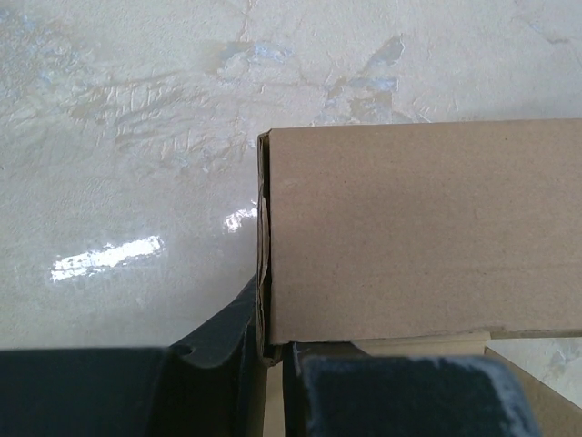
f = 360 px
Q1. Please report the distance between the lens and the paper box at column 419, row 228.
A1. 8.6 centimetres

Q2. Distance from the spot at pixel column 82, row 43 to the paper box at column 419, row 228?
A2. 20.7 centimetres

Q3. Is the spot at pixel column 204, row 308 more than 34 centimetres from where the picture was taken?
A3. no

